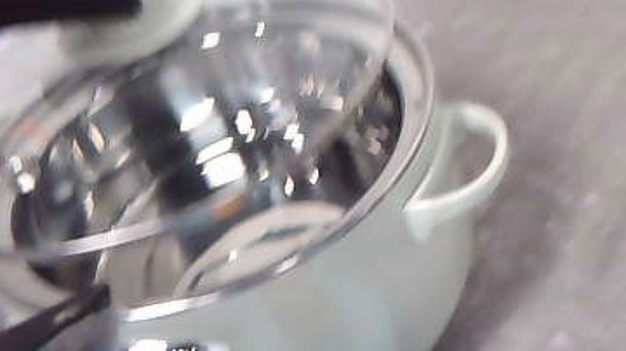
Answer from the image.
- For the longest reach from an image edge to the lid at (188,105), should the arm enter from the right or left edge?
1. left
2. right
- 2. right
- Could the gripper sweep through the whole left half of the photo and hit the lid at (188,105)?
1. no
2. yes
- 2. yes
